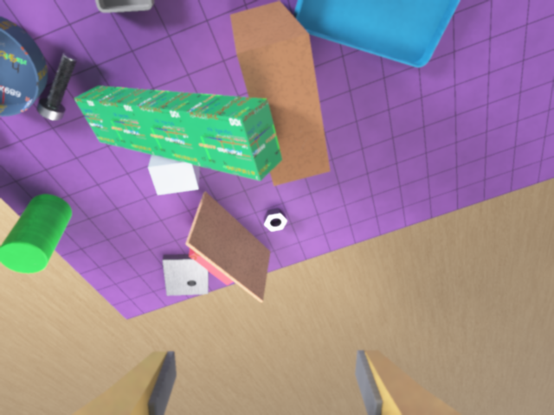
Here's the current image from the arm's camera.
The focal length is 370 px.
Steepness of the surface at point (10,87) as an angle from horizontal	0 degrees
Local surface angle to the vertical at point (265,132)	43 degrees
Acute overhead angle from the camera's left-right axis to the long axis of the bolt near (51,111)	55 degrees
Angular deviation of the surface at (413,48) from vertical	90 degrees
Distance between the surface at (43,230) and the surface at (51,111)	0.124 m
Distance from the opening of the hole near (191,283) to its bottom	0.008 m
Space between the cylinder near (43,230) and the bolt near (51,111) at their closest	0.105 m
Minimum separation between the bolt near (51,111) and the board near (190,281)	0.214 m
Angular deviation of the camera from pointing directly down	38 degrees
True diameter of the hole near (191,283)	0.014 m
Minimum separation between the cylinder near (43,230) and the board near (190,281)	0.122 m
